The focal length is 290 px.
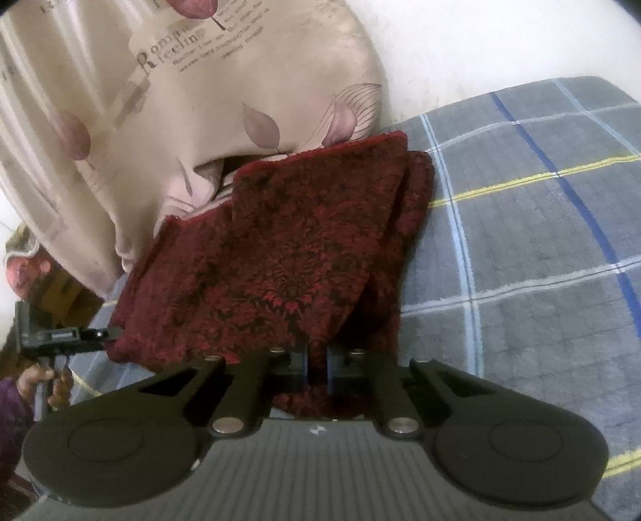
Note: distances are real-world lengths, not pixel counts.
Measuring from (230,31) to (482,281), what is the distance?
1.536ft

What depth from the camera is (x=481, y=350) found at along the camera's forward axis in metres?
0.139

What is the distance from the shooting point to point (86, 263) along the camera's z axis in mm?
1019

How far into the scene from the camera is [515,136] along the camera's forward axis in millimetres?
239

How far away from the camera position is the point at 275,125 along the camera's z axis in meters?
0.441

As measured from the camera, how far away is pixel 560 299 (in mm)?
126

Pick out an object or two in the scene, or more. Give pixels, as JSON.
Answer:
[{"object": "dark red garment", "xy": [281, 257]}]

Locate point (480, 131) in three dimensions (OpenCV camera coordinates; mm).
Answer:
(186, -155, 273)

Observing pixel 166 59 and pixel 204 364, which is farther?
pixel 166 59

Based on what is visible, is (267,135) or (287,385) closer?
(287,385)

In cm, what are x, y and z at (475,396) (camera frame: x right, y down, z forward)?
(4.2, 3.4, 6.6)

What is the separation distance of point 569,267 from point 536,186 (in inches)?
3.48

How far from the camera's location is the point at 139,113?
499 mm

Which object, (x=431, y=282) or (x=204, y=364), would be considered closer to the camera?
(x=204, y=364)

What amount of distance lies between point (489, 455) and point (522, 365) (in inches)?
4.18

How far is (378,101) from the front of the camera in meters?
0.357

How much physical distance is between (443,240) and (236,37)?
1.362ft

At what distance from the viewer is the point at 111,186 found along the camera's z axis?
535mm
